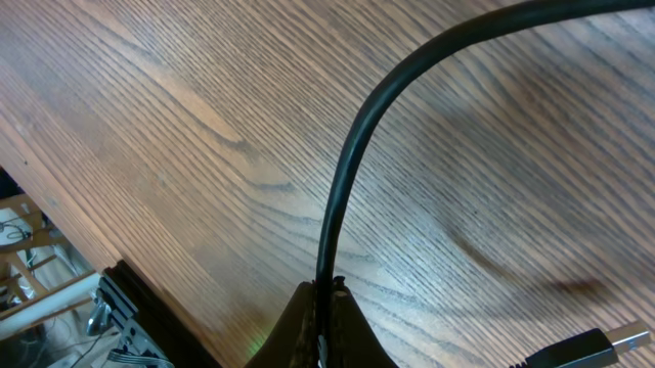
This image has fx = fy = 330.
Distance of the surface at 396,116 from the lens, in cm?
15.4 cm
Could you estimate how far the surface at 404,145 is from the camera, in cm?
15.7 cm
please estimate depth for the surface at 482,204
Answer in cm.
14.9 cm
